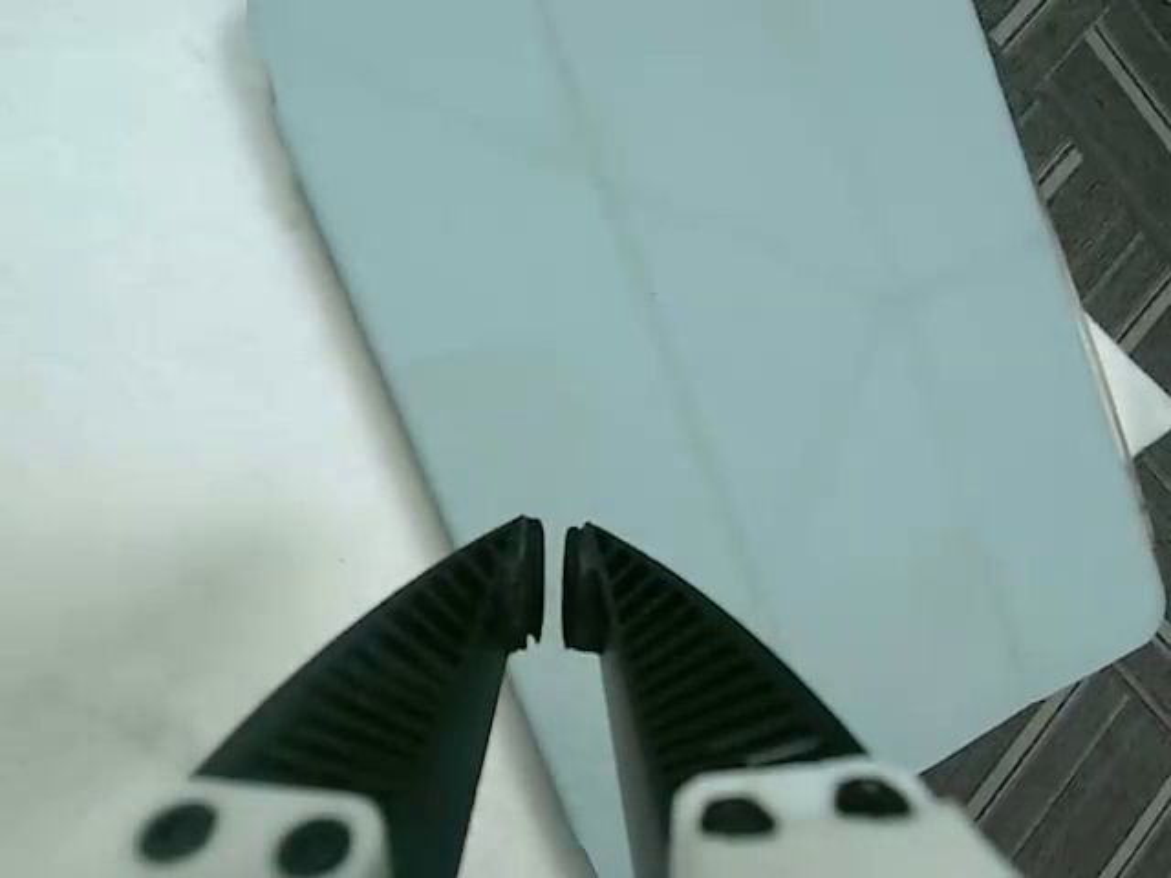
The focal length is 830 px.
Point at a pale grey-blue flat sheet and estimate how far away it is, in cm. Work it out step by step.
Pixel: (732, 366)
Edges: (417, 446), (1047, 219)
Size in pixels = √((1047 − 417)² + (446 − 219)²) = 670 px
Real size ≈ 18.9 cm
Distance = focal length × real size ÷ size in pixels = 830 × 18.9 ÷ 670 = 23.4 cm
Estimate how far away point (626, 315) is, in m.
0.214
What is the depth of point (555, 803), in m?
0.218
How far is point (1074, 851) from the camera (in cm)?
114.3
